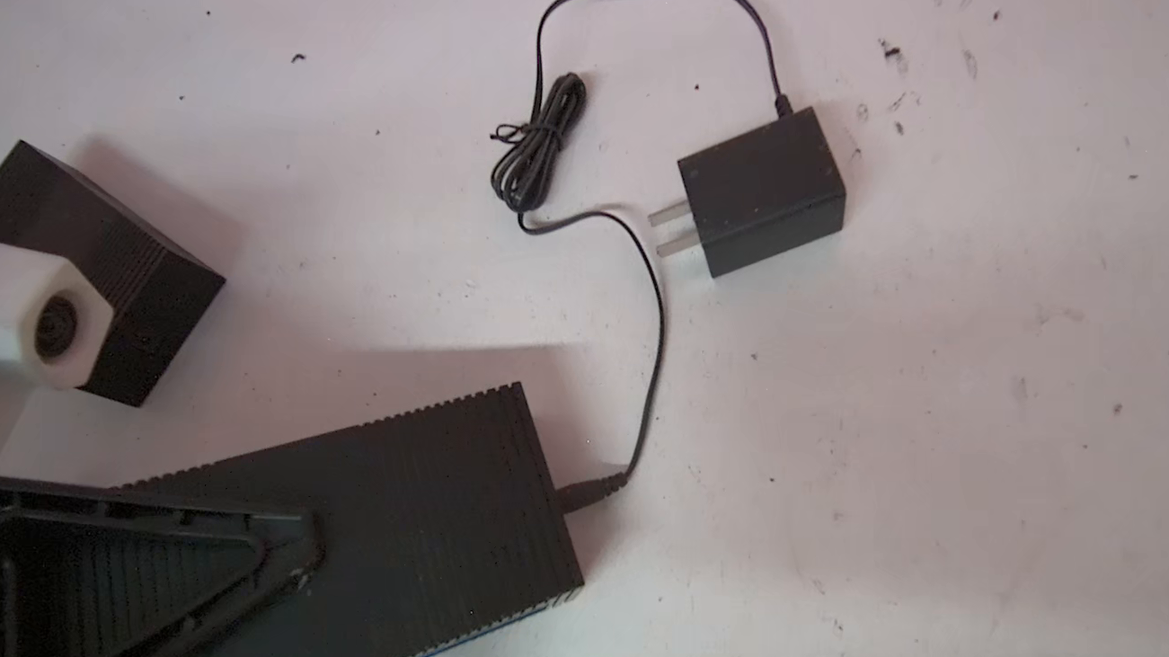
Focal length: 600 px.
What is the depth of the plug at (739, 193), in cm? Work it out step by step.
Real size ~ 6.7 cm
Opposite edges: (655, 226), (833, 158)
Size in the image = sqrt((833 - 655)**2 + (226 - 158)**2) = 191 px
Depth = focal length * real size / size in the image = 600 * 6.7 / 191 = 21.0 cm
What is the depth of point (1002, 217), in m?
0.203
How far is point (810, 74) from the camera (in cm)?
23.6
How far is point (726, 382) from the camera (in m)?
0.211
